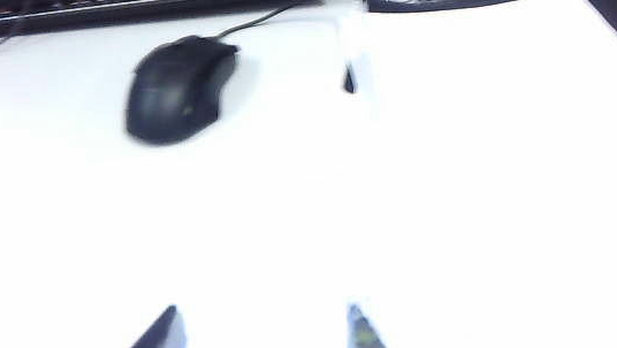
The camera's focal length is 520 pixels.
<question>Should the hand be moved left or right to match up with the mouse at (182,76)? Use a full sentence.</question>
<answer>The side of the gripper that the mouse at (182,76) is on is the left.</answer>
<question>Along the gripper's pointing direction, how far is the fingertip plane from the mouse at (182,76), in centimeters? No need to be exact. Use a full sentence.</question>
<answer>The forward distance from the fingertips along the gripper's pointing direction to the mouse at (182,76) is 25 centimeters.</answer>
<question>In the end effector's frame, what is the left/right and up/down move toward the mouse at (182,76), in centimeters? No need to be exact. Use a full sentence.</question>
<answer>The alignment correction needed for the mouse at (182,76) in the gripper's frame is 9 centimeters to the left and 9 centimeters down.</answer>
